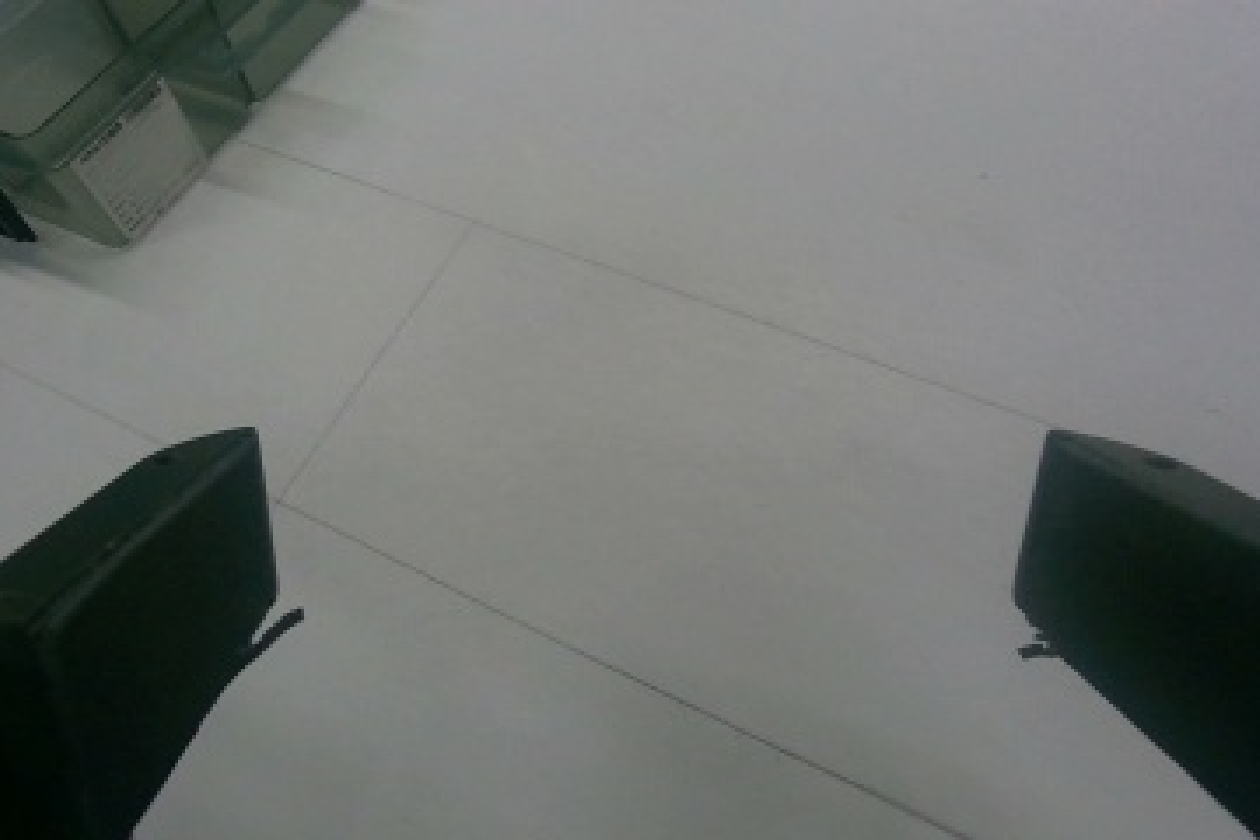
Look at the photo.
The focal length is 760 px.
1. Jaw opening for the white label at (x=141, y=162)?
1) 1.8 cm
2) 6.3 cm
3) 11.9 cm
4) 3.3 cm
4
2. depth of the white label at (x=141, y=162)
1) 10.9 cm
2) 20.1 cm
2
